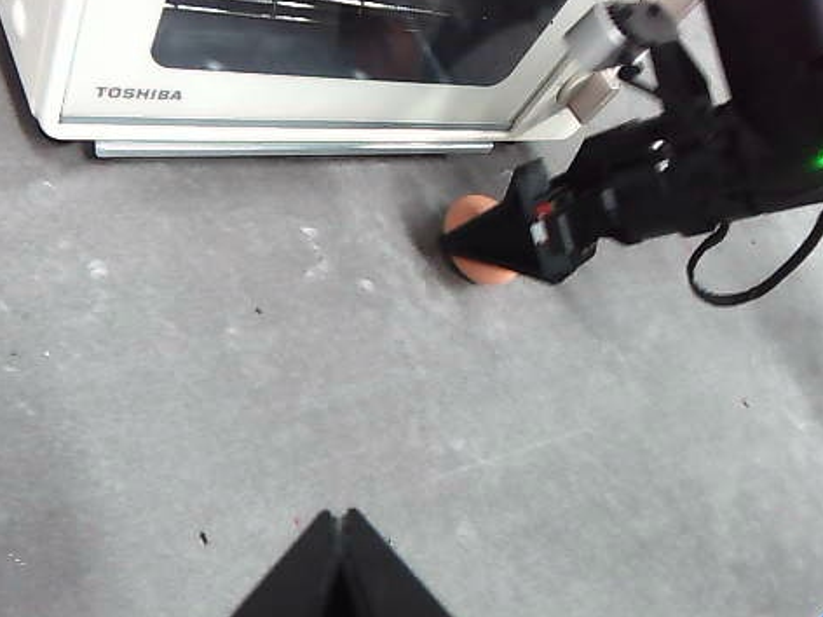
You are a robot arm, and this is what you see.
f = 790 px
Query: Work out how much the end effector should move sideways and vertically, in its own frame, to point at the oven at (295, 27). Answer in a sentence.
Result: To line the gripper up with the oven at (295, 27) in its own frame, it should move 2.2 cm left and 7.9 cm up.
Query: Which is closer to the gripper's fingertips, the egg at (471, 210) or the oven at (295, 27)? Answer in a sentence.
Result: Weighing the egg at (471, 210) against the oven at (295, 27), the one closer to the hand is the oven.
